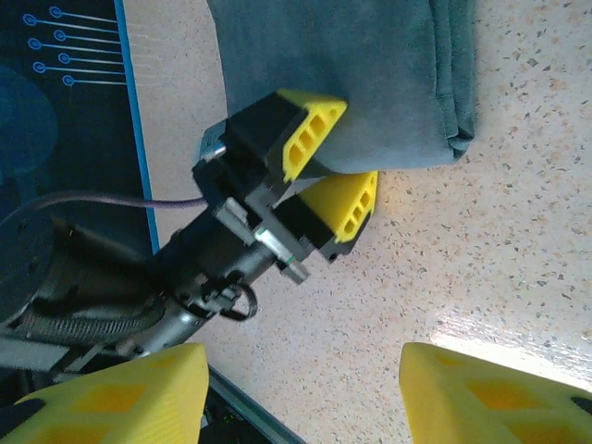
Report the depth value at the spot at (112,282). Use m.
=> 0.174 m.
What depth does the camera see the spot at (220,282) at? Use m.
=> 0.215 m.
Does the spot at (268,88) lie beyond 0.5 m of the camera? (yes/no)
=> No.
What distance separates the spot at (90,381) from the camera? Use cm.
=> 7.0 cm.
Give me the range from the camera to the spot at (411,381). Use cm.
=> 8.5 cm.
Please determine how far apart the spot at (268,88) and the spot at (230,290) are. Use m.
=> 0.172 m.
